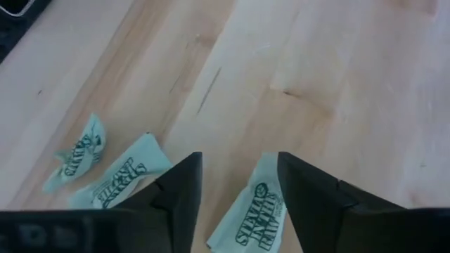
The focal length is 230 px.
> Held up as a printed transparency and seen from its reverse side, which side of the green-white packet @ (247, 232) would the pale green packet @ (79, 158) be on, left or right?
Right
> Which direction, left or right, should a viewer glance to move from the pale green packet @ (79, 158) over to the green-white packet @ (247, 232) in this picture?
Right
